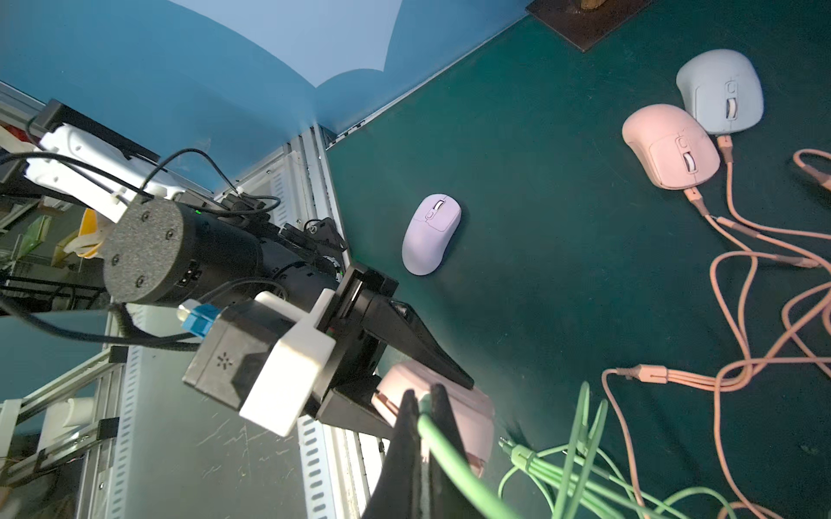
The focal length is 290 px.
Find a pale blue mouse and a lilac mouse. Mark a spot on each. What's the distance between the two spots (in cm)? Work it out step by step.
Pale blue mouse: pixel (722, 94), depth ≈ 32.0 cm
Lilac mouse: pixel (431, 234), depth ≈ 38.7 cm
Difference in the image plane ≈ 34.8 cm
Depth difference = 38.7 − 32.0 = 6.7 cm
Straight-line distance = √(difference in the image plane² + depth difference²) = √(34.8² + 6.7²) = 35.4 cm
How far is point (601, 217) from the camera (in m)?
0.349
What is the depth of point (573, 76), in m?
0.425
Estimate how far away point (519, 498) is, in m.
0.290
